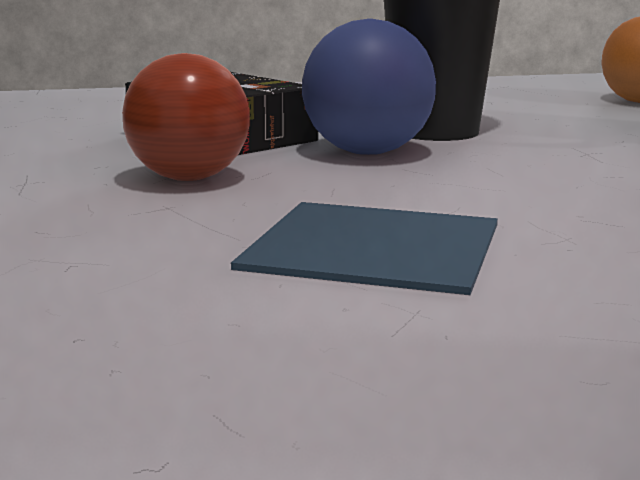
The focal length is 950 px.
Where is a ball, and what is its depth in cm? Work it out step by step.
Location: (368, 86)
Edges: (369, 19), (369, 154)
Span in pixels = 154 − 19 = 135 px
Physical span ≈ 6.5 cm
Distance = focal length × physical span ÷ span in pixels = 950 × 6.5 ÷ 135 = 45.7 cm
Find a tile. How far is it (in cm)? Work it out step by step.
Location: (374, 247)
Edges: (263, 234), (484, 256)
Span in pixels = √((484 − 263)² + (256 − 234)²) = 222 px
Physical span ≈ 8.0 cm
Distance = focal length × physical span ÷ span in pixels = 950 × 8.0 ÷ 222 = 34.2 cm
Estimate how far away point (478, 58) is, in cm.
50.9
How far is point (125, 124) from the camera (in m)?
0.412
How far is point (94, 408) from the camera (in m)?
0.222
